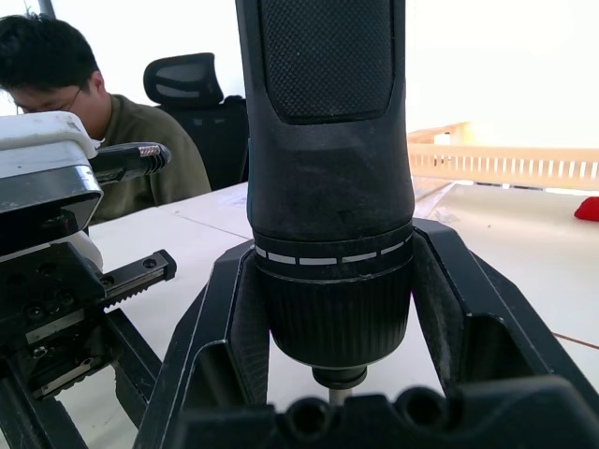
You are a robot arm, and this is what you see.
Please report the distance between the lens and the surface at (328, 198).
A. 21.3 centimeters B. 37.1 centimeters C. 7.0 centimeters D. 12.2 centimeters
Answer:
C.
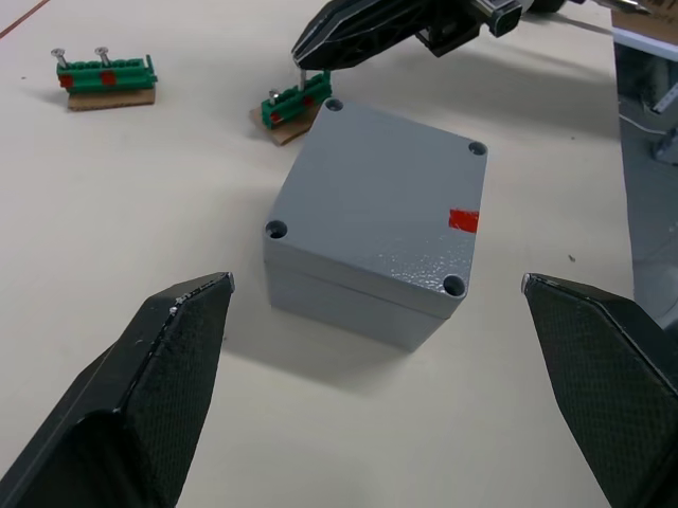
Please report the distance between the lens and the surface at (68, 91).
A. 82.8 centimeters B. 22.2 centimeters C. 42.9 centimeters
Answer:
B.
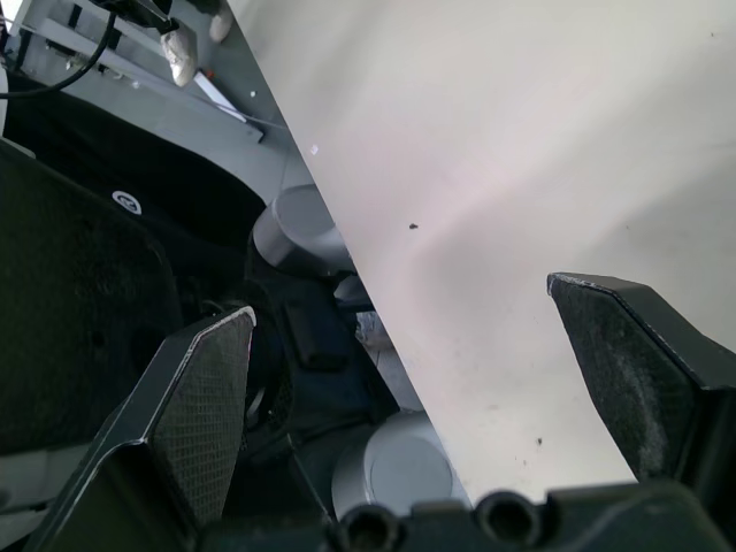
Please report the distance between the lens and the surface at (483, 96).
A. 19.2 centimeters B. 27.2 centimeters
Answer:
A.
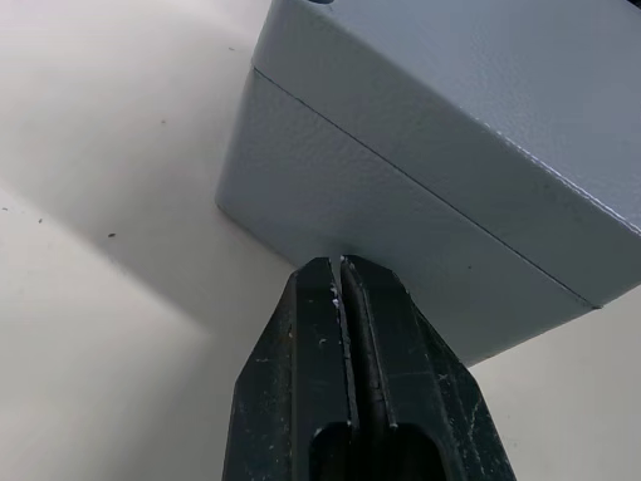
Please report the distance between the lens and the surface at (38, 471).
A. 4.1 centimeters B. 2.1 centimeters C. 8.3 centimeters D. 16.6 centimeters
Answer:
C.
